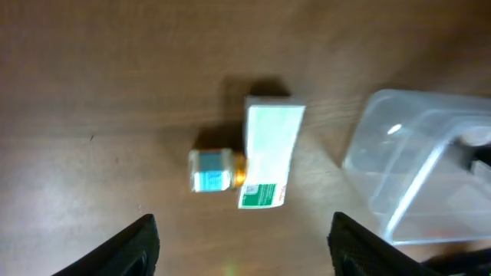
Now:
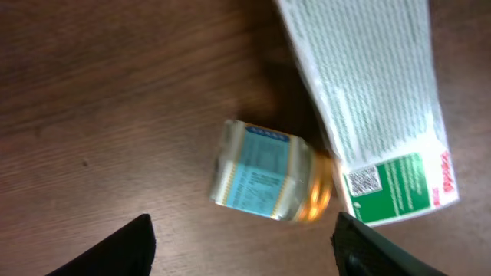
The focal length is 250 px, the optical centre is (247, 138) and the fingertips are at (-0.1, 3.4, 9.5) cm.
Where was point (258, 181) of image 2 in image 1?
[210, 178]
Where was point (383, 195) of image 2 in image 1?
[256, 196]
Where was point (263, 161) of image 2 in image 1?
[211, 167]
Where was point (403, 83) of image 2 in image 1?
[280, 155]
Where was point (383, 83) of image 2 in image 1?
[273, 154]
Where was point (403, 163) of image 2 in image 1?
[269, 186]
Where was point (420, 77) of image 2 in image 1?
[286, 155]
